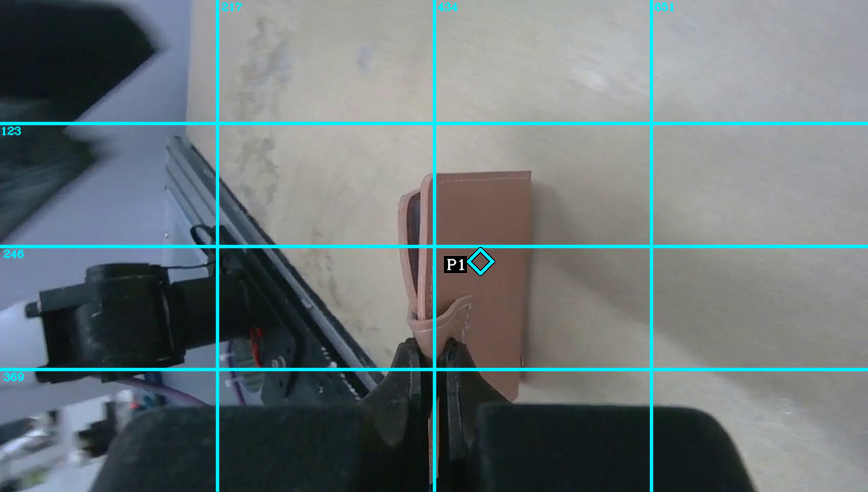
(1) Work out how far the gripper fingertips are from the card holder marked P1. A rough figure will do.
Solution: 3 cm.
